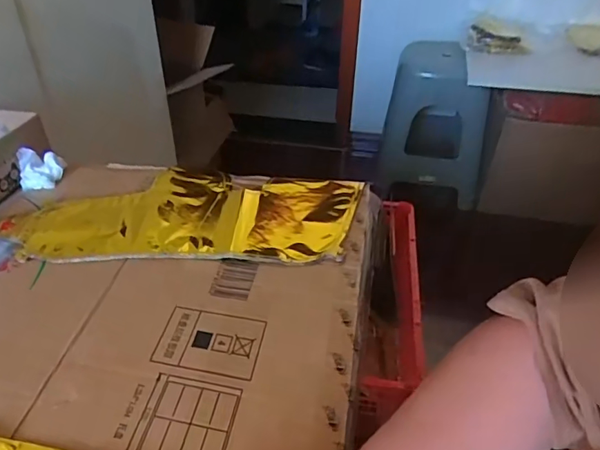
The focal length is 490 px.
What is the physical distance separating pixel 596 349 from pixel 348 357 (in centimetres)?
18.3

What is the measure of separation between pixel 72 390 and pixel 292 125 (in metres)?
2.38

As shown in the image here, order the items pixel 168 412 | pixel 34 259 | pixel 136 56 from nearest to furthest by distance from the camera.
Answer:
pixel 168 412
pixel 34 259
pixel 136 56

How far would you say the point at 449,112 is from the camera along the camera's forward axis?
212.7 centimetres

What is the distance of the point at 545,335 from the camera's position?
1.038 ft

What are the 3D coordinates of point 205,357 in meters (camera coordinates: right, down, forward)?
(-0.082, 0.114, 0.418)

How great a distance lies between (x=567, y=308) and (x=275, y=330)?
0.23m

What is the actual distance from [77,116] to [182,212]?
0.91 metres

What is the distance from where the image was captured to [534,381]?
1.075 feet

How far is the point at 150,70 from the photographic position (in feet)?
4.34

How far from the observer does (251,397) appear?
0.39 m

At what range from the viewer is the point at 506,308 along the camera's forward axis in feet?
1.15

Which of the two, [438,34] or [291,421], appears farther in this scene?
[438,34]

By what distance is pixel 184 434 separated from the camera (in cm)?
36.4

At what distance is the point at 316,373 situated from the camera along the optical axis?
1.369ft

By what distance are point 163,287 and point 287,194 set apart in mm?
209

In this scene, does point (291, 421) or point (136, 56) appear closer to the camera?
point (291, 421)

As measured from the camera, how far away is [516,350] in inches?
13.02

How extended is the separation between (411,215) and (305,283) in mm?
582

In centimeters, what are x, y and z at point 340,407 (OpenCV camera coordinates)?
(3.1, 14.4, 39.1)

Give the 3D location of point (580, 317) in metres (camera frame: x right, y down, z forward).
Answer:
(0.165, 0.055, 0.311)

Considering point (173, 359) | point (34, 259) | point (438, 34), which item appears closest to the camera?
point (173, 359)

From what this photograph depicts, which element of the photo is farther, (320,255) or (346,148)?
(346,148)
